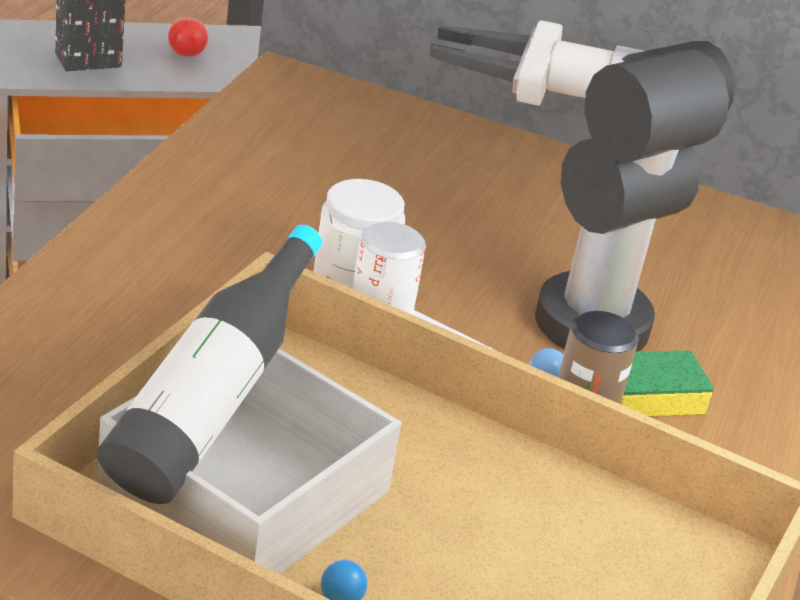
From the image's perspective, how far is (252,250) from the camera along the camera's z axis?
183.4 centimetres

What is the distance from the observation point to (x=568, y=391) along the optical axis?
1580mm

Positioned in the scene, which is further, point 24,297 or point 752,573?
point 24,297

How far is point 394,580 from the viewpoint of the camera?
1.437 m

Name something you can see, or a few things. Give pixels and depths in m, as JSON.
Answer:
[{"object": "ball", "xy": [344, 581], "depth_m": 1.377}]

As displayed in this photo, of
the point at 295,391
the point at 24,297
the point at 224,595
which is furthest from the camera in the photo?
the point at 24,297

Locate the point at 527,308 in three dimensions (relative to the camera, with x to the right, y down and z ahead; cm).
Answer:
(14.0, 0.9, 181.8)

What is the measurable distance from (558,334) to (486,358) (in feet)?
0.557

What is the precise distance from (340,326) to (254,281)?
0.213 meters

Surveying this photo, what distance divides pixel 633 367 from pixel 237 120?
65.1cm

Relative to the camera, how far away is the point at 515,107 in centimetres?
214.6

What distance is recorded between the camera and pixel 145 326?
1691mm

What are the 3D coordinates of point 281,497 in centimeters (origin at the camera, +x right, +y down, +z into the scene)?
(-10.7, 17.9, 149.9)

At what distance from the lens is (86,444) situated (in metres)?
1.483

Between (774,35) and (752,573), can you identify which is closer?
(752,573)

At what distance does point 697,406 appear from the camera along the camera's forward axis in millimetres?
1693

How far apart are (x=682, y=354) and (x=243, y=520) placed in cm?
57.2

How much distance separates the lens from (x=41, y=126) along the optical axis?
277.3 cm
